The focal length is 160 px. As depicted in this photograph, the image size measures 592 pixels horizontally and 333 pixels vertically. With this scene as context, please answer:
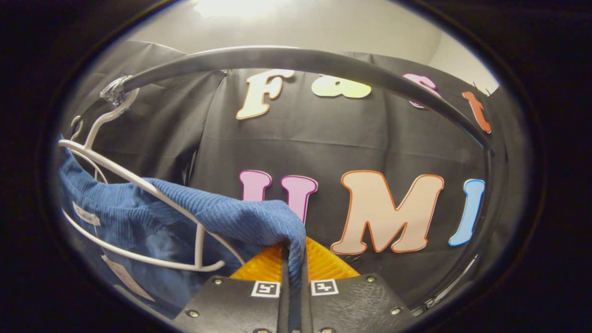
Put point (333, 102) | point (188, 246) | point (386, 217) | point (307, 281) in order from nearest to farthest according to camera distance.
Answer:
point (307, 281), point (188, 246), point (386, 217), point (333, 102)

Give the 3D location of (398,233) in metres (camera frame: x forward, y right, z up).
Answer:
(0.384, 0.339, -0.244)

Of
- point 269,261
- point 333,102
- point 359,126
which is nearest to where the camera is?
point 269,261

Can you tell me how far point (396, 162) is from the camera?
0.429 metres

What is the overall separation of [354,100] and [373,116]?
0.108 metres

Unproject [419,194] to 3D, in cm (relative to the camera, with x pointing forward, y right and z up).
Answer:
(37.3, 39.6, -9.5)

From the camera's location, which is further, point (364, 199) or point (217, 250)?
point (364, 199)

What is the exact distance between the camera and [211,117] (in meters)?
0.781

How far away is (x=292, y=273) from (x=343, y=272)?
3.4 centimetres

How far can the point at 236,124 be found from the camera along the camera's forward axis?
693 mm

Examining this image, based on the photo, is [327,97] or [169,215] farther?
[327,97]

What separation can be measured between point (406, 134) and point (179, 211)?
622 millimetres

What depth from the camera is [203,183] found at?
2.262ft

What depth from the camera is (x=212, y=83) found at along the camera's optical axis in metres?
0.810

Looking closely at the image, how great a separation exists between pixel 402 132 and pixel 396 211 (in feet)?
0.997

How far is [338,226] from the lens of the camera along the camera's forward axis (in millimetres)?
453

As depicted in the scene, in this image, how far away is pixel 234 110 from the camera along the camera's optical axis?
2.387ft

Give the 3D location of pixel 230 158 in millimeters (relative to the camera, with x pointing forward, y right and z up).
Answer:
(654, -292, 41)

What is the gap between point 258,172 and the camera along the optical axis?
1.914 ft

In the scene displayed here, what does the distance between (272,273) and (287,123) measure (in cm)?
58.7

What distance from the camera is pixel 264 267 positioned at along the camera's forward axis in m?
0.082

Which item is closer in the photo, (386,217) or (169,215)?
(169,215)

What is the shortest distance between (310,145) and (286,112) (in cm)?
21.1
